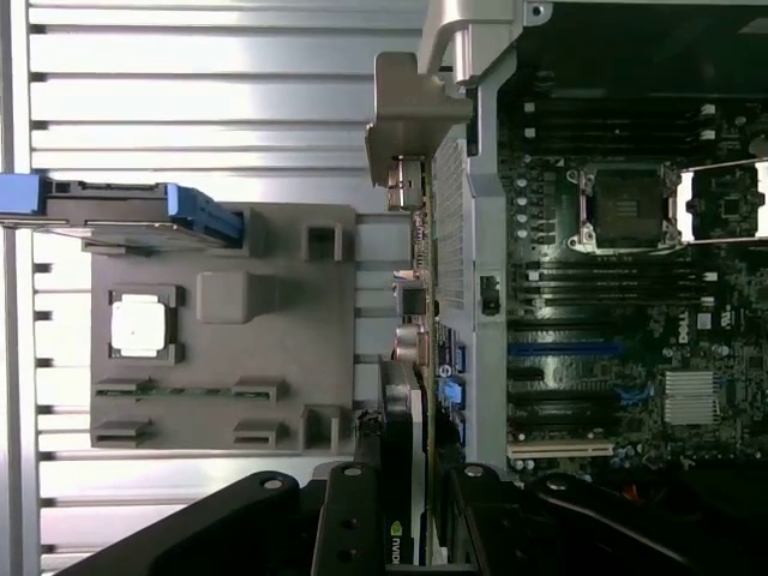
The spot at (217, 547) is 31.8 cm above the work surface.
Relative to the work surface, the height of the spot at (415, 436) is 27.0 cm.
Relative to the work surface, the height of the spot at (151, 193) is 15.4 cm.
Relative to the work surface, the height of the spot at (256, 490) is 30.6 cm.
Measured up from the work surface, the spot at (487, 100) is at 15.1 cm.
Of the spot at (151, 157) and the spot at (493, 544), the spot at (493, 544) is higher.
